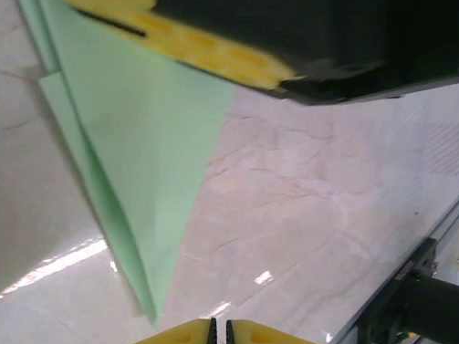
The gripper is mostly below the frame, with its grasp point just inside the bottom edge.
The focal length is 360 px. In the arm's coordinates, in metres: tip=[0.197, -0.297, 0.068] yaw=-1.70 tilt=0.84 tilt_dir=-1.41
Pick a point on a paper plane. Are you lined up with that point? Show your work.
Paper plane: at (145, 146)
Where the gripper would land if lowered vertically: (112, 277)
Offset right in the image ≈ 0.015 m
Offset up in the image ≈ 0.045 m
Image right, in the arm's axes = (cos(yaw), sin(yaw)) = (cos(-1.70), sin(-1.70)) = (-0.129, -0.992)
Image up, in the arm's axes = (-sin(yaw), cos(yaw)) = (0.992, -0.129)
Move = offset right × image right + offset up × image up = 0.015 × (-0.129, -0.992) + 0.045 × (0.992, -0.129) = (0.043, -0.021) m
Target = tip + move = (0.197, -0.297) + (0.043, -0.021) = (0.240, -0.318) m
Length of the move = √(0.043² + (-0.021)²) = 0.048 m
Lined up (within 0.02 m)? 0.048 ≥ 0.02, so no
